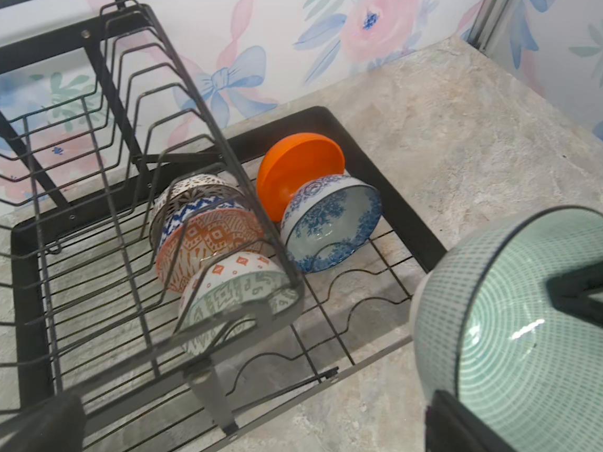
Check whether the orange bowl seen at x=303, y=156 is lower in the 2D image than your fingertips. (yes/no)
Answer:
No.
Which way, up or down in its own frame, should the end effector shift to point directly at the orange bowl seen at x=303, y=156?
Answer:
In gripper coordinates, the vertical direction toward the orange bowl seen at x=303, y=156 is down.
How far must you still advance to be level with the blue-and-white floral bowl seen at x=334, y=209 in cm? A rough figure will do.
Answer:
The blue-and-white floral bowl seen at x=334, y=209: 30 cm.
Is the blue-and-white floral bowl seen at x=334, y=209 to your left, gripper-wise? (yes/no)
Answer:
No
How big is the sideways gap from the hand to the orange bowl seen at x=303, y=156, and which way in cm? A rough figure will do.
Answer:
Should be 6 cm to the right.
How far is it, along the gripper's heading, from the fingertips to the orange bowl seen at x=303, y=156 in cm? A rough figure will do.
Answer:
About 33 cm, forward only.
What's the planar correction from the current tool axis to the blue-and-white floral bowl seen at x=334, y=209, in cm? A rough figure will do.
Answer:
Shift 9 cm to the right and 10 cm down.
